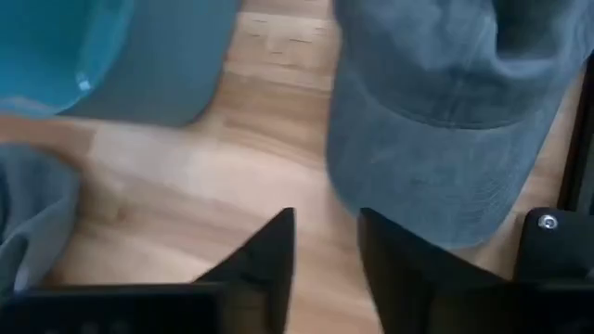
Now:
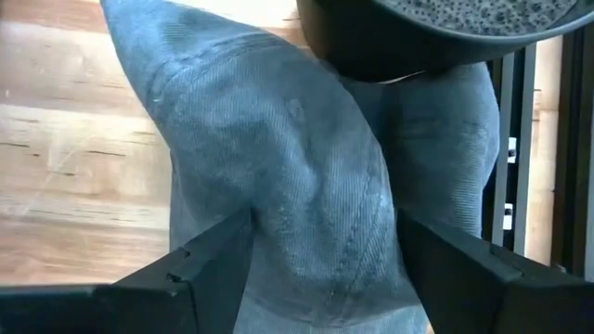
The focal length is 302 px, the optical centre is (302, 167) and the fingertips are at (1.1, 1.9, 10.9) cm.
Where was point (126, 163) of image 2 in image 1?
[310, 47]
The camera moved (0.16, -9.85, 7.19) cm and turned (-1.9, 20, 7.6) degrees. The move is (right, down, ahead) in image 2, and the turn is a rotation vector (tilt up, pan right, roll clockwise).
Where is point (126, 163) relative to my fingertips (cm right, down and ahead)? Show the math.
Match in image 1: (310, 47)
Lens distortion: small
With the camera's turn undone = (310, 47) rotated by (1.9, -20, -7.6) degrees = (182, 34)
Parallax in y = 34 - 163 = -129 px
Pixels from centre = 34 - 167 = -133 px
Depth = (focal length · move down - pixels from centre · move ahead) / parallax = (302 · (-9.85) - (-133) · 7.19) / (-129) = (-2974.7 - (-956.27)) / (-129) = -2018.43 / (-129) = 15.6 cm
Right of the camera = (x - centre x) · depth / focal length = (126 - 302) · 15.6 / 302 = -9.1 cm
Down from the camera = (y - centre y) · depth / focal length = (163 - 167) · 15.6 / 302 = -0.2 cm
From the fingertips = (right, down, depth) - fingertips = (-9.1, -0.2, 15.6) - (1.1, 1.9, 10.9) = (-10.2, -2.1, 4.7) cm
Is that point where the fingertips would close? no
